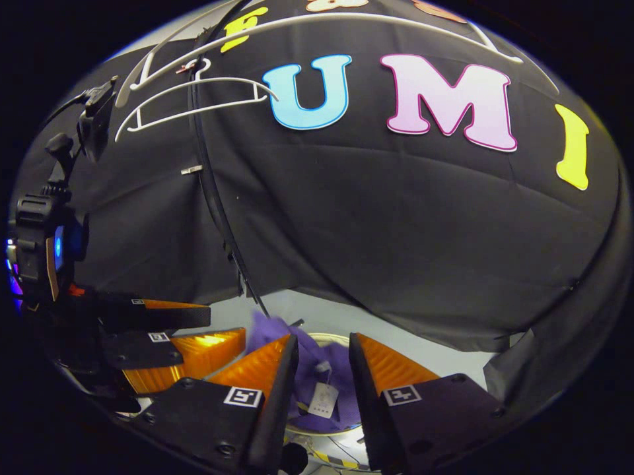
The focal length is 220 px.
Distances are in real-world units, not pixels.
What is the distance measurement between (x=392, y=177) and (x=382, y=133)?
0.431 feet

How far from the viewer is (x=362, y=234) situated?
0.655 m

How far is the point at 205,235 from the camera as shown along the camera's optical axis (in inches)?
36.65

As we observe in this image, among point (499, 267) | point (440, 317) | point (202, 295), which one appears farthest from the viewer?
point (202, 295)

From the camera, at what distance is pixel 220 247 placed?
0.997 meters

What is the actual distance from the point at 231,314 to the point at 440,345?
1079 millimetres

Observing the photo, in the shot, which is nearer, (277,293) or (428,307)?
(428,307)

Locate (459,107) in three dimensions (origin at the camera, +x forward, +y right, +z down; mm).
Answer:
(299, 318, -339)

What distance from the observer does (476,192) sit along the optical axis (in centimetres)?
38.6

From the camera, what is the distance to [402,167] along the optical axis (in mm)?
466

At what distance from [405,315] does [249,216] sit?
0.815 m

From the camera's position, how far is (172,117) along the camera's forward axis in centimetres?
27.2

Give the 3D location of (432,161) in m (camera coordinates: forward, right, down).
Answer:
(0.414, 0.271, -0.205)

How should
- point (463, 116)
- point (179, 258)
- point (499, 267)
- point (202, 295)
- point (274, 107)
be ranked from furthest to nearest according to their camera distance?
1. point (202, 295)
2. point (179, 258)
3. point (274, 107)
4. point (499, 267)
5. point (463, 116)

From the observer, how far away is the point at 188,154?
2.380 ft

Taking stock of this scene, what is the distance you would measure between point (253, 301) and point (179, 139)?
1.021 meters

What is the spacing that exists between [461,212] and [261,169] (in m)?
0.663

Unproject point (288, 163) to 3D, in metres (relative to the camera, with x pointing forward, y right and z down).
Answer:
(0.641, -0.091, -0.271)

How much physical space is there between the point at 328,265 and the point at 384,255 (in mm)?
260

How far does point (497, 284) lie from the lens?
0.456 metres

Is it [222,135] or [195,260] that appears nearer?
[222,135]

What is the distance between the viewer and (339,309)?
97.9cm

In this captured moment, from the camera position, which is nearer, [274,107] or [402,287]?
[274,107]
